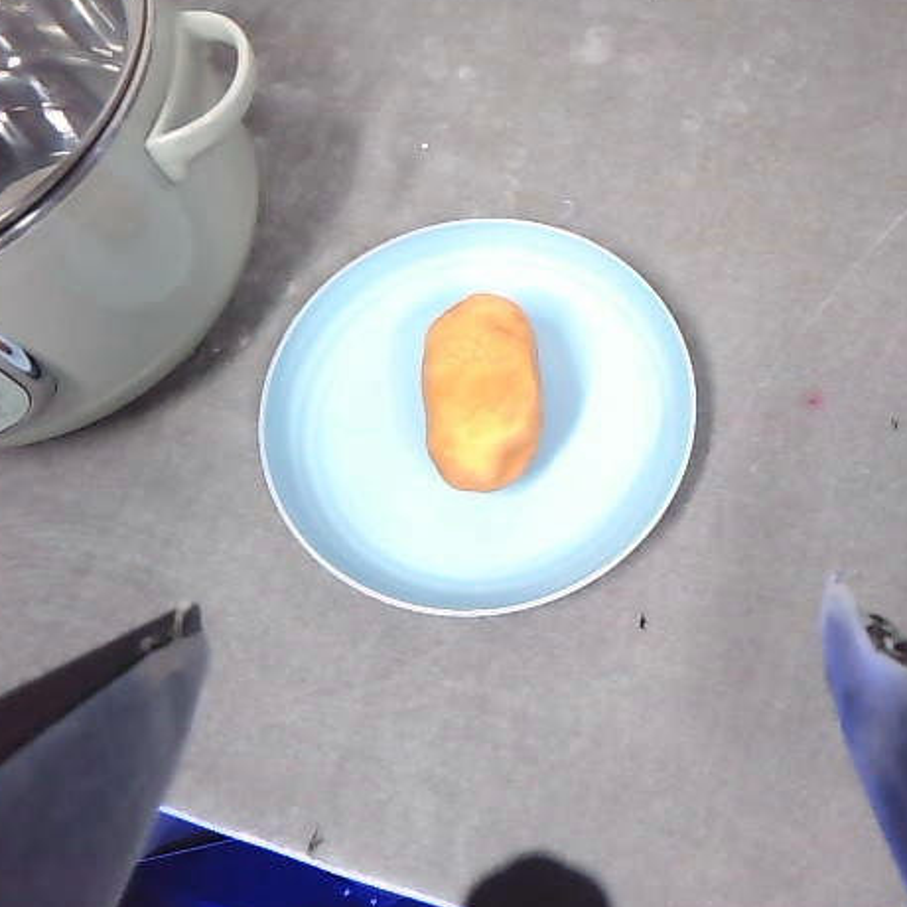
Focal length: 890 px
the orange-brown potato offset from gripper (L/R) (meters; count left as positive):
0.016
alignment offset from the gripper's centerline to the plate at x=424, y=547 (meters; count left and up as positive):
(0.043, -0.110)
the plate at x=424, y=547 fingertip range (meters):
0.270
